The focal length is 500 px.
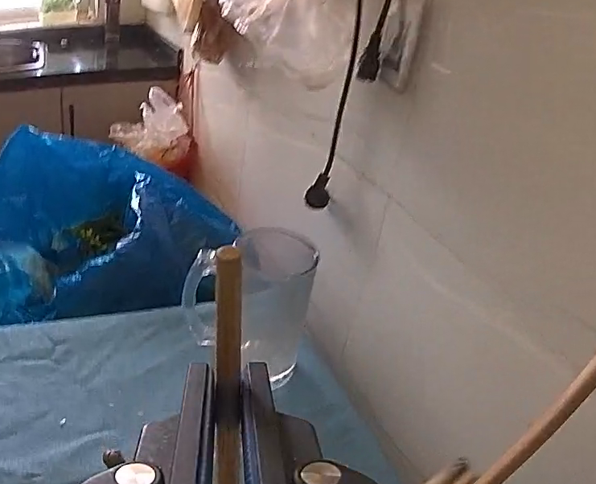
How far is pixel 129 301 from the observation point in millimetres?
606

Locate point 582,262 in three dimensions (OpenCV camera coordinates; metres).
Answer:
(0.242, 0.016, 0.368)

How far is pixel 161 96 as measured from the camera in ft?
3.667

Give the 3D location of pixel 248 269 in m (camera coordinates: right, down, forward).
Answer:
(-0.043, 0.024, 0.435)

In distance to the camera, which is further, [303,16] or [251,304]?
[303,16]

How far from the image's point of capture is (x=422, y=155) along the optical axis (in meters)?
0.537

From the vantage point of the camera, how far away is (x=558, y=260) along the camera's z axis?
391mm

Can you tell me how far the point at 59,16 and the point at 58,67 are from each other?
54.5 centimetres

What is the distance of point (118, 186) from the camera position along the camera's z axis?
754mm

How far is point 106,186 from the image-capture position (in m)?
0.749

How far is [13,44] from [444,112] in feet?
4.294

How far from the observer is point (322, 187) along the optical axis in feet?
2.261

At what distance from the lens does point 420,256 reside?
55.8 centimetres

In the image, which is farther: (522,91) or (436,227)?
(436,227)

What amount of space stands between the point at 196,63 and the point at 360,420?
1.006 meters

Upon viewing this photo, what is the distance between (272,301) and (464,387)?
0.791ft

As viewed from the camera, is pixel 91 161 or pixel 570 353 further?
pixel 91 161
